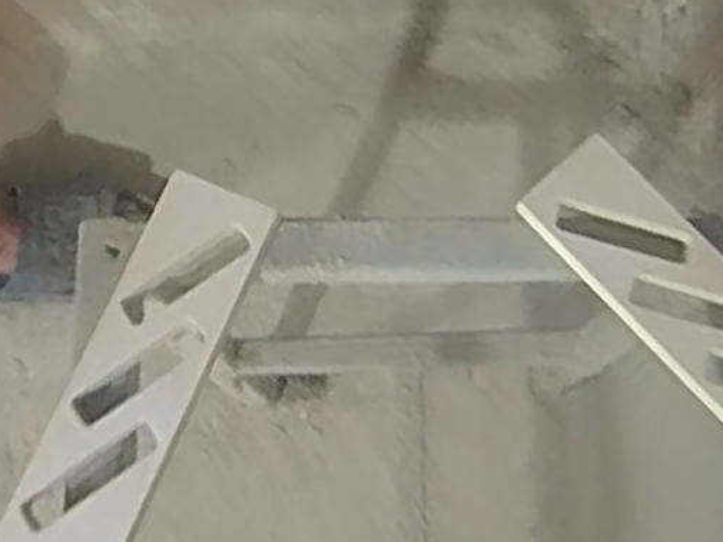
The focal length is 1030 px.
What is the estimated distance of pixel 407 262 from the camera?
0.368m

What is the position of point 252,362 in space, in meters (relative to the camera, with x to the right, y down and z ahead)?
(-0.064, 0.054, 0.615)

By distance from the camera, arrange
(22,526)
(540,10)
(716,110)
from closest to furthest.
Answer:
(22,526)
(716,110)
(540,10)

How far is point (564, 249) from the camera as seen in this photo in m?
0.359

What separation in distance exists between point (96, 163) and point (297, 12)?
0.701ft

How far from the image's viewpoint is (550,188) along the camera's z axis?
1.187 feet

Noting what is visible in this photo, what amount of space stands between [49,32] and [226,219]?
58.4cm

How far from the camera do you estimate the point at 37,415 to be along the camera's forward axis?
0.862 metres

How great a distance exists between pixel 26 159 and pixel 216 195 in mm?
581

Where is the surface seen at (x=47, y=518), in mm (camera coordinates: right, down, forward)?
(-103, 81, 349)

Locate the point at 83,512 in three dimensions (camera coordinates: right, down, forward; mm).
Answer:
(-91, 80, 348)

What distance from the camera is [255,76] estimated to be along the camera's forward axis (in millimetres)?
906

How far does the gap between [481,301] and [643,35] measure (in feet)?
0.923

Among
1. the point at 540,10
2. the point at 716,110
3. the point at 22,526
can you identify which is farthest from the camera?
the point at 540,10

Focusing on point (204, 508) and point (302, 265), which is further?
point (204, 508)

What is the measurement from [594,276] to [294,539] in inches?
20.51

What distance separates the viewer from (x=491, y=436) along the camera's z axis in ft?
2.673

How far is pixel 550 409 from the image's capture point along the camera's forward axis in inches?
32.35

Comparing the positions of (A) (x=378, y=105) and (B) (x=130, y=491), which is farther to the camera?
(A) (x=378, y=105)

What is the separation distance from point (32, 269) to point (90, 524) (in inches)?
20.24

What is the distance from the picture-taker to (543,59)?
0.893 meters

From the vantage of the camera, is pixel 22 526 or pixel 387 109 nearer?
pixel 22 526

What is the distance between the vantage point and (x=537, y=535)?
31.26 inches
